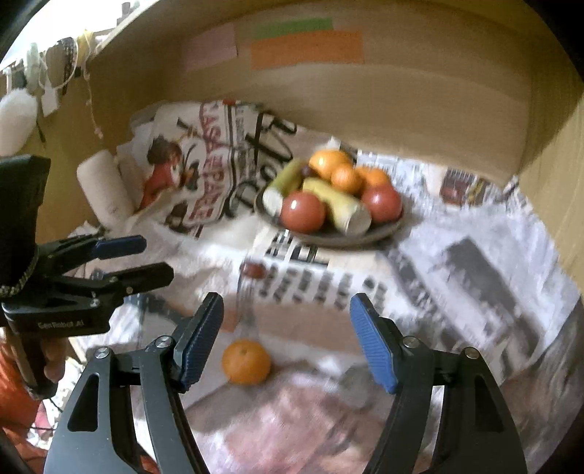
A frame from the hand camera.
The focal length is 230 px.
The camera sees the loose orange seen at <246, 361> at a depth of 13 centimetres.
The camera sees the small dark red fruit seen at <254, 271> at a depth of 22 centimetres.
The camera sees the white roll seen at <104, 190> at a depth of 31 centimetres.
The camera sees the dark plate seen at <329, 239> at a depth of 23 centimetres.
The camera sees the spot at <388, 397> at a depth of 12 centimetres.
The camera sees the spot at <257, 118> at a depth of 32 centimetres.
